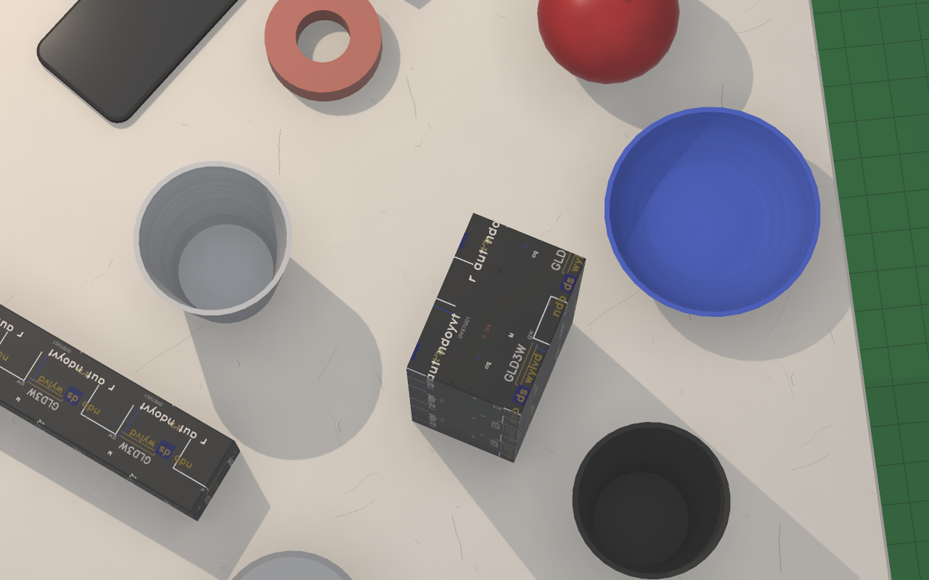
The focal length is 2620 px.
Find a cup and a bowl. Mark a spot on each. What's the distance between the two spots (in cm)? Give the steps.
Cup: pixel (651, 500), depth ≈ 148.9 cm
Bowl: pixel (712, 212), depth ≈ 152.4 cm
Difference in the image plane ≈ 17.0 cm
Depth difference = 152.4 − 148.9 = 3.5 cm
Distance = √(difference in the image plane² + depth difference²) = √(17.0² + 3.5²) = 17.4 cm
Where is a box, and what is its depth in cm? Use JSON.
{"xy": [493, 337], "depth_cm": 134.0}
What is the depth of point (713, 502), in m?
1.431
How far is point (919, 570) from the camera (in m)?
2.326
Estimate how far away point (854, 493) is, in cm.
149.4
